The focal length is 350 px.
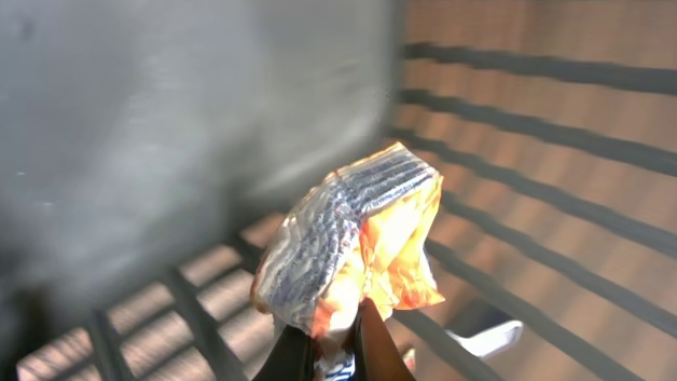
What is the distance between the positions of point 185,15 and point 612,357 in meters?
0.209

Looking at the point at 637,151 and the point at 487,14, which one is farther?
the point at 487,14

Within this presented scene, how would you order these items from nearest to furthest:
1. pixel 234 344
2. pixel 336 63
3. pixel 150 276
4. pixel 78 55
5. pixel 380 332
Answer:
pixel 380 332 → pixel 78 55 → pixel 234 344 → pixel 150 276 → pixel 336 63

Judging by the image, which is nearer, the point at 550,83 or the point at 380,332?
the point at 380,332

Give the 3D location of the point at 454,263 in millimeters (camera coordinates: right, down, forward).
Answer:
(56, 35, 169)

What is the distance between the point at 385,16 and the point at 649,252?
0.171 metres

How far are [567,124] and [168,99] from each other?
0.186 m

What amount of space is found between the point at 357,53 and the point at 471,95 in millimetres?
70

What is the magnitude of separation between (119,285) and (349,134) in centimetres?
14.3

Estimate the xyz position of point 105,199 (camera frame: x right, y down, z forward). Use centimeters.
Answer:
(-9.6, 0.4, 14.3)

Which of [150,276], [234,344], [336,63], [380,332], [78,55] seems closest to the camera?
[380,332]

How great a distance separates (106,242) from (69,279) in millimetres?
21

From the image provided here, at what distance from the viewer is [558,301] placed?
14.8cm

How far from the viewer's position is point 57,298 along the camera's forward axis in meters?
0.146

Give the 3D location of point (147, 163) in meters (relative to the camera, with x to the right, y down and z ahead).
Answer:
(-0.081, -0.011, 0.147)

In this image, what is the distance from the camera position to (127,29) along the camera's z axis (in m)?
0.124

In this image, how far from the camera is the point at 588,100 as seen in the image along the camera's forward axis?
164mm

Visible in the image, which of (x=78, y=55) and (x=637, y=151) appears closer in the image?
(x=78, y=55)

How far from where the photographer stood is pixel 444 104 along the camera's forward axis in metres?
0.211

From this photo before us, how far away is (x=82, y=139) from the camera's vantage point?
13.0 centimetres

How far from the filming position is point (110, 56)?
0.125 meters

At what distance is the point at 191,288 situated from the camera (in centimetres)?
16.1

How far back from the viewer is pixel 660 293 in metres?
0.145
